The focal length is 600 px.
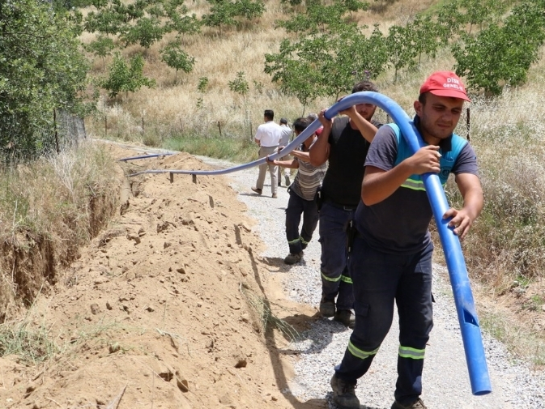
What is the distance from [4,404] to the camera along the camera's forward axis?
3732 mm

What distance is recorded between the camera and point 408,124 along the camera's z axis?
3.41 m

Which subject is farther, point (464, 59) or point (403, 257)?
point (464, 59)

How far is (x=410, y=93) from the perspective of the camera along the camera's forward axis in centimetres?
2392

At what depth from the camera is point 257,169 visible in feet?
52.6

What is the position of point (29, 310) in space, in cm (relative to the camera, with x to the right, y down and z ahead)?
(-233, 102, 566)

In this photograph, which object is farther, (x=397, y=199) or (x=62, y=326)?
(x=62, y=326)

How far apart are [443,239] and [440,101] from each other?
2.62 ft

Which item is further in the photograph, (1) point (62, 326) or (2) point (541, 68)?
(2) point (541, 68)

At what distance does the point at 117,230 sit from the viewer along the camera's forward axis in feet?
25.3

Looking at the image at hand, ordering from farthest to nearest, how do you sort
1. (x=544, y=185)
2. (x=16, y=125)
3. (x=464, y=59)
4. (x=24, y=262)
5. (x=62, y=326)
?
(x=464, y=59) → (x=16, y=125) → (x=544, y=185) → (x=24, y=262) → (x=62, y=326)

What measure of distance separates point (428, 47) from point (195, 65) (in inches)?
661

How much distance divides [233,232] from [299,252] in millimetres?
1233

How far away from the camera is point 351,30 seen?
30430 mm

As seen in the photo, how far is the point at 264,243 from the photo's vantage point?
8.57 m

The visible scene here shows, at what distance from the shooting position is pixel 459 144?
11.5ft

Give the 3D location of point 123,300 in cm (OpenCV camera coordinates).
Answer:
(-122, 79, 486)

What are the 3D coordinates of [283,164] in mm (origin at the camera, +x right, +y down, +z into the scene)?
(127, -456, 6721)

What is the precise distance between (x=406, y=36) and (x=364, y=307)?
27.6m

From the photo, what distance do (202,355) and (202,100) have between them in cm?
2708

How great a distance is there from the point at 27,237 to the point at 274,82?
26.6 m

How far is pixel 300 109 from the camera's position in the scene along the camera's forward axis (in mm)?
24461

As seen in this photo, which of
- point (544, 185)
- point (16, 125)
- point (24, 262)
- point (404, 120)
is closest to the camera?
point (404, 120)
